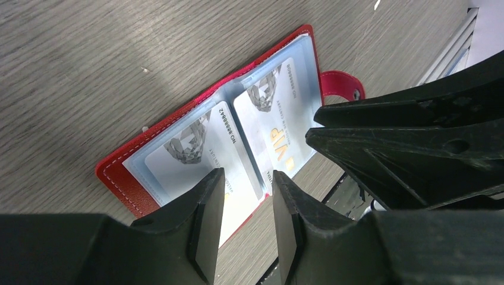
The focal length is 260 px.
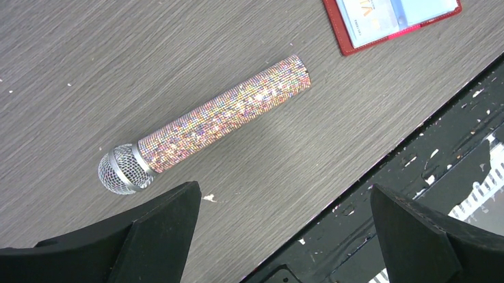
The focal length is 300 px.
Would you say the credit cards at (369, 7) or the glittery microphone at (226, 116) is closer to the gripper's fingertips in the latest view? the glittery microphone
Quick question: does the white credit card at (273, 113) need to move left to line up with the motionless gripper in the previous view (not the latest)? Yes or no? yes
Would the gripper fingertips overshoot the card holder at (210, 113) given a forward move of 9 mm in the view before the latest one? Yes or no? no
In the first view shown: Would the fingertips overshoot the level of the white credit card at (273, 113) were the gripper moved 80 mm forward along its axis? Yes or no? yes
